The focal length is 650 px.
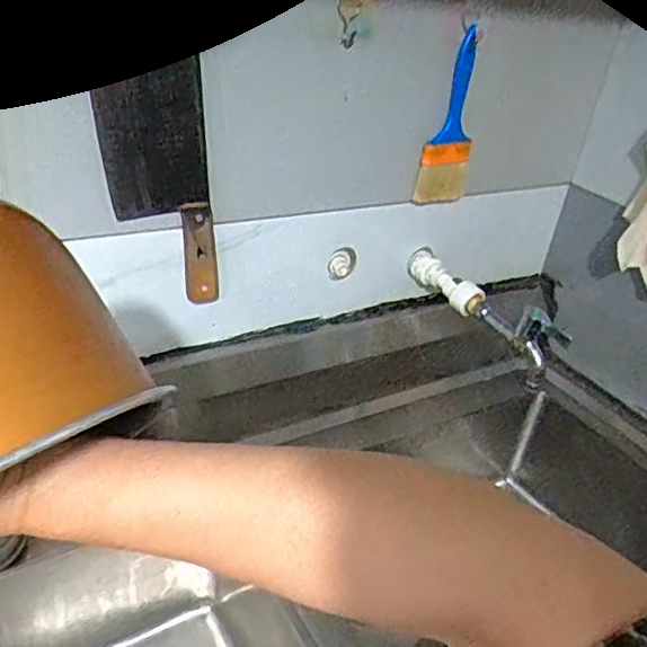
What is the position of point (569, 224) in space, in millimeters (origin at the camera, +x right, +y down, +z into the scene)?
(367, -147, 961)

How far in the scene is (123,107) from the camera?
59.4 centimetres

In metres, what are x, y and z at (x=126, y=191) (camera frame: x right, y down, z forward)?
(-0.192, -0.129, 0.629)

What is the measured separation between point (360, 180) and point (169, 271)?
258 millimetres

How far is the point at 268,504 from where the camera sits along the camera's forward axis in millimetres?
287

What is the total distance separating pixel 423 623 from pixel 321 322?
60.3 centimetres

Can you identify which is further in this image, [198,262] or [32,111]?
[198,262]

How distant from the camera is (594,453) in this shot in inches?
40.67

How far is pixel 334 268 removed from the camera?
0.835 m

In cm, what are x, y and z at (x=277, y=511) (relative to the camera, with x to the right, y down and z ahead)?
(-2.0, 8.3, 28.5)

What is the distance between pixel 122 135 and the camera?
60.6 centimetres

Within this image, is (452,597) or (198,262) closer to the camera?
(452,597)

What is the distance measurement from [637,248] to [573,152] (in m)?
0.188

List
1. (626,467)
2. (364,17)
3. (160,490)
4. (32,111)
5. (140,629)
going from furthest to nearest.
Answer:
(626,467)
(140,629)
(364,17)
(32,111)
(160,490)

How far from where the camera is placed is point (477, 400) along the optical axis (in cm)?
108.2

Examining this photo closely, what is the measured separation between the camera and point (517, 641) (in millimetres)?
260

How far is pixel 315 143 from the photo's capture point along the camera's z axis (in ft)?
2.499

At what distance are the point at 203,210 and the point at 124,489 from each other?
16.09 inches

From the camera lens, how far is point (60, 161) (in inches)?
23.25

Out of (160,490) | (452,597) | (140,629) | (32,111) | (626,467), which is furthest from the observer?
(626,467)

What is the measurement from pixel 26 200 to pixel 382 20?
0.407m

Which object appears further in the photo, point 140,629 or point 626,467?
point 626,467

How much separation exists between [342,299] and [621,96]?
46.6 centimetres
